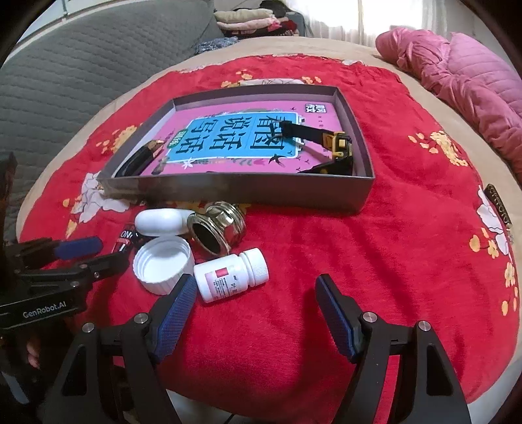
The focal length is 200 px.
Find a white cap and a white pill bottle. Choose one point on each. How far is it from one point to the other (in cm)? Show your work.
White cap: at (254, 256), depth ~ 13.0 cm
White pill bottle: at (222, 277), depth ~ 11.9 cm
Gap in the image plane ~ 2.3 cm
Depth gap = 13.0 - 11.9 = 1.1 cm
Total distance = sqrt(gap in the image plane**2 + depth gap**2) = sqrt(2.3**2 + 1.1**2) = 2.5 cm
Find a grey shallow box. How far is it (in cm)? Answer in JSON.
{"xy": [309, 190], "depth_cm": 15.2}
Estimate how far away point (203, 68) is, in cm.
51.9
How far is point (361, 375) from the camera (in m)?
0.043
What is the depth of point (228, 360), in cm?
10.5
